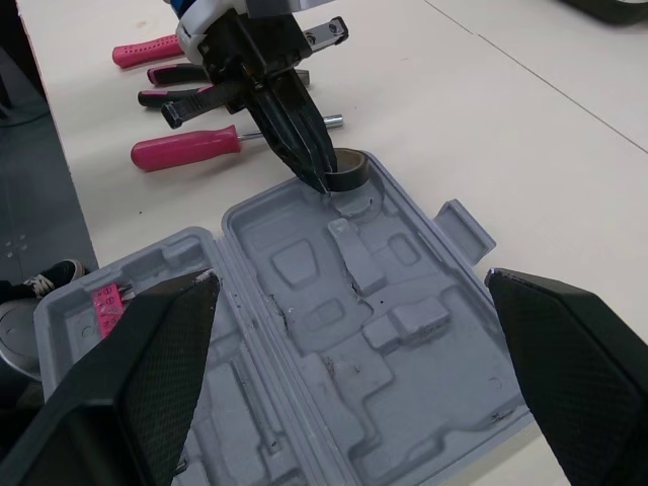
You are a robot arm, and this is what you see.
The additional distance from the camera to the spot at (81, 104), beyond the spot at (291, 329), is 13.8 centimeters.
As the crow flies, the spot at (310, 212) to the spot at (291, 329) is 8.3 centimeters.
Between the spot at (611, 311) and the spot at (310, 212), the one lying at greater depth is the spot at (310, 212).
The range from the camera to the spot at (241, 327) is 22.4 centimeters.
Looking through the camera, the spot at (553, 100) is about 31.4 centimeters away.
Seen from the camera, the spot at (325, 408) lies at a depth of 20.4 centimeters.
